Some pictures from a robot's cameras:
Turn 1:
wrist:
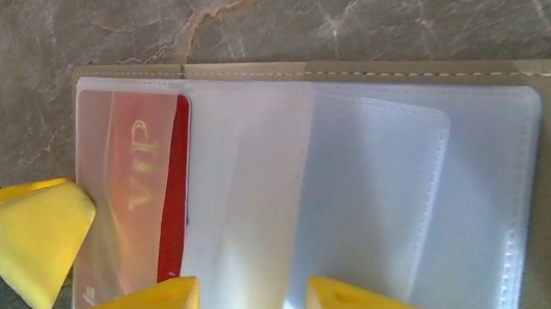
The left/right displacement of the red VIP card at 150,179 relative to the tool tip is 3.2 cm left.
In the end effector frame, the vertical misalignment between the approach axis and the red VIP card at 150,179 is 0.9 cm up.
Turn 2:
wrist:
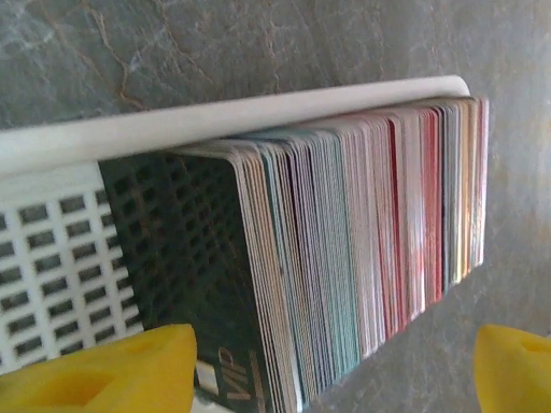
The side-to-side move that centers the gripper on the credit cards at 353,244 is 0.5 cm right.
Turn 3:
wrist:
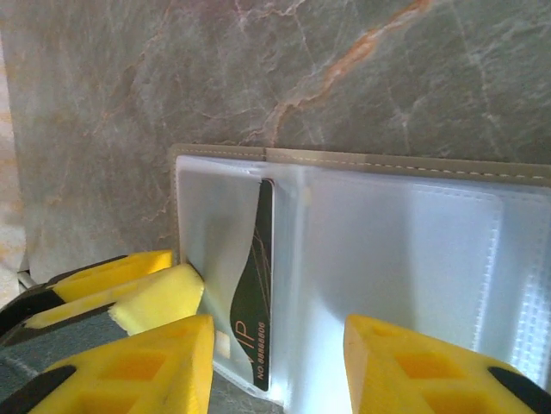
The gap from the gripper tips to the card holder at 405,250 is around 4.1 cm.
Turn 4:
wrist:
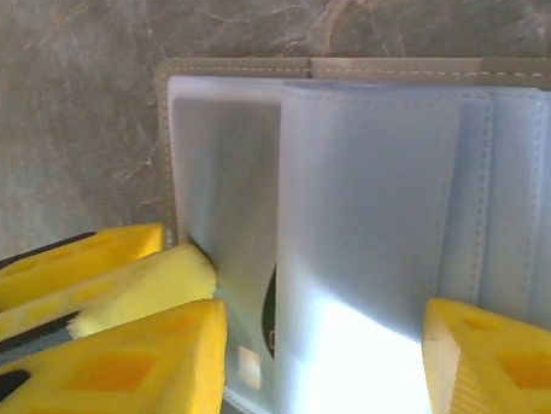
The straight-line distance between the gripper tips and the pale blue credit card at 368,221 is 2.2 cm.
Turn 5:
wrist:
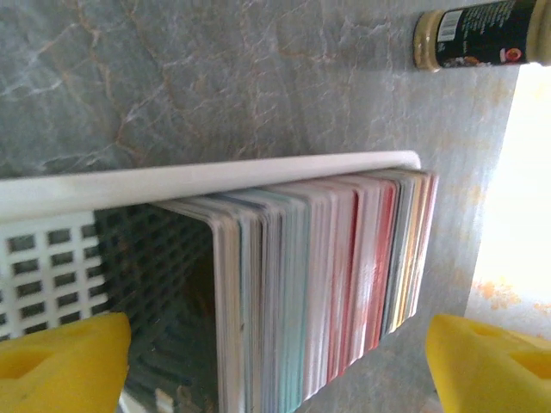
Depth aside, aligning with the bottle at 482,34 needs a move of 11.9 cm right and 7.6 cm up.
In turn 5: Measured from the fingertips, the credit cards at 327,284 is 3.2 cm away.
